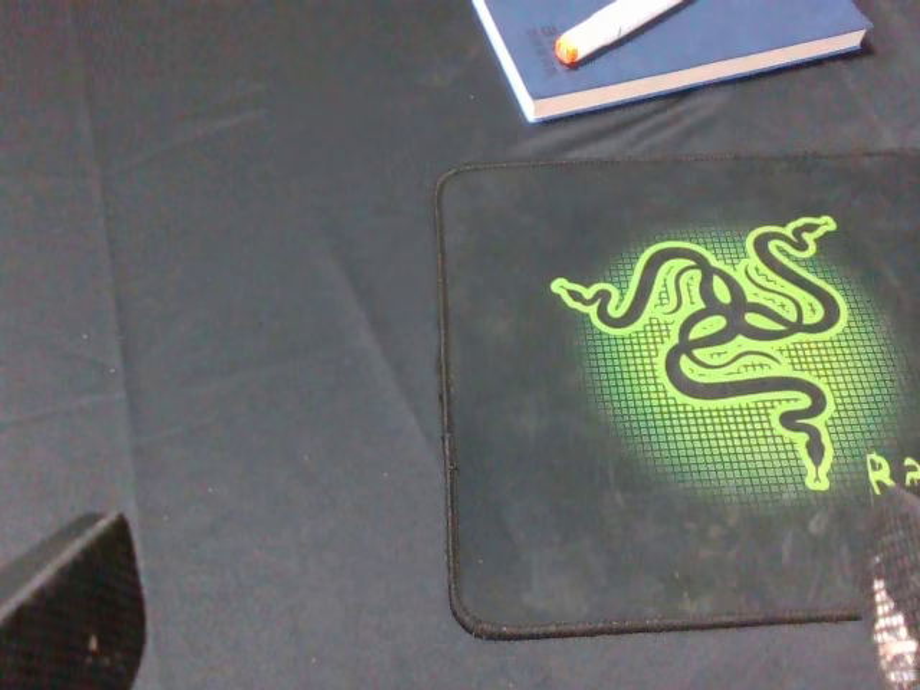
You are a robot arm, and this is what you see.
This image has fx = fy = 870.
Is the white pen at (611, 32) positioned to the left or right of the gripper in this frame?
Right
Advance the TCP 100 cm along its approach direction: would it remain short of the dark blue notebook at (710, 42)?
Nope
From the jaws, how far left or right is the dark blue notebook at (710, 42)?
Right 13.6 cm
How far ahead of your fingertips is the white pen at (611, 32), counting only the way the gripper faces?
41.5 cm
